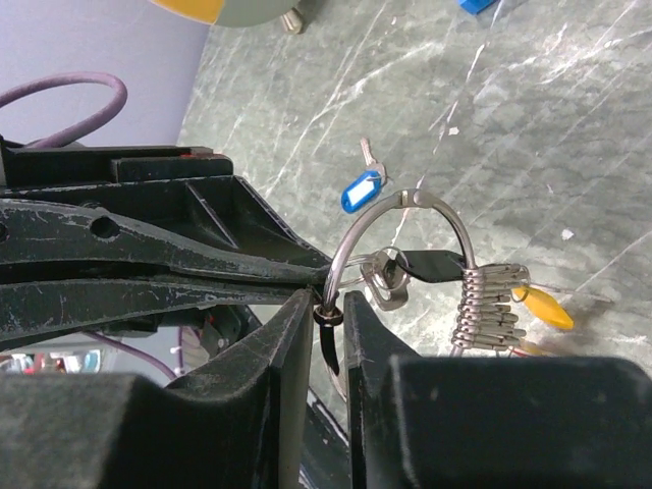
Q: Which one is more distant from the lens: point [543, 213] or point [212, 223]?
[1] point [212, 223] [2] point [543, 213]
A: 2
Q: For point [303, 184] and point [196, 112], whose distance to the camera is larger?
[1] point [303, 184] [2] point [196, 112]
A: 2
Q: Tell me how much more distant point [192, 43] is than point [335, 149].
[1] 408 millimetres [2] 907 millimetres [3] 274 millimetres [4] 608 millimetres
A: 3
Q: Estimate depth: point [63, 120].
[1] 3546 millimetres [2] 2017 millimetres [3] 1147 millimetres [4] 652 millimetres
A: 4
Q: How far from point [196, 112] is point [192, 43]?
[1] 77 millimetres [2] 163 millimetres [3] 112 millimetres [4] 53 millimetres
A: 3
